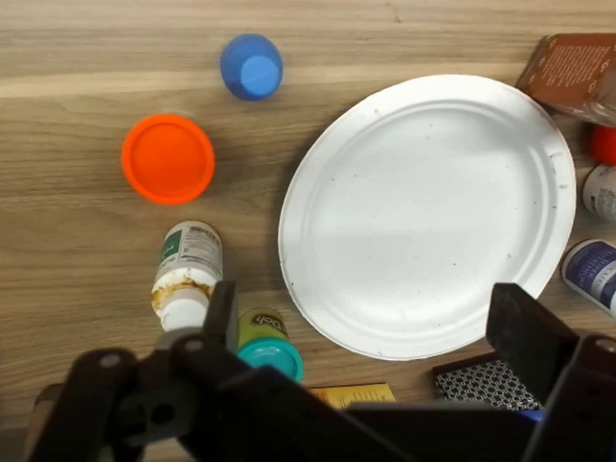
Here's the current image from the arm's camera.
Q: Tell me the distance from the viewpoint to the teal lid seen at 273,353. Answer in cm. Answer in JSON.
A: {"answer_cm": 32.0}
Q: distance camera the white plate seen at 421,212
Answer in cm. Answer in JSON.
A: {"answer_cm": 36.0}
Q: Can you tell how far the point at 468,425 is from the camera? Answer in cm. Answer in JSON.
A: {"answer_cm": 9.3}
